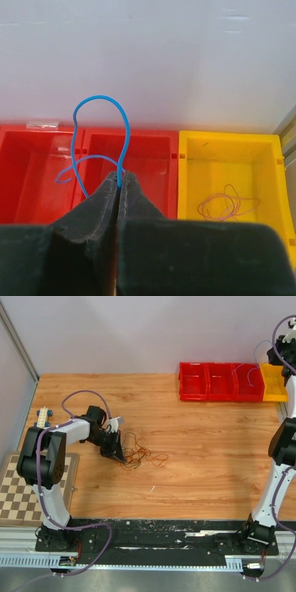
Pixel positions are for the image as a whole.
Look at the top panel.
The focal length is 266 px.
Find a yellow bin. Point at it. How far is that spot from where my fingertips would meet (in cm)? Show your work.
Where the fingertips would meet: pixel (118, 178), depth ≈ 14.9 cm
Yellow bin: pixel (228, 136), depth ≈ 32.8 cm
Ahead = object depth - fingertip depth = 32.8 - 14.9 = 17.9 cm
Right of the fingertips ≈ 12.9 cm
Down from the fingertips ≈ -3.0 cm
Straight-line distance = √(ahead² + right² + down²) = √(17.9² + 12.9² + (-3.0)²) = 22.3 cm
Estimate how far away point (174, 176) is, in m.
0.313
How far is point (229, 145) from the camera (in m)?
0.340
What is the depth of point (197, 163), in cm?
39.2
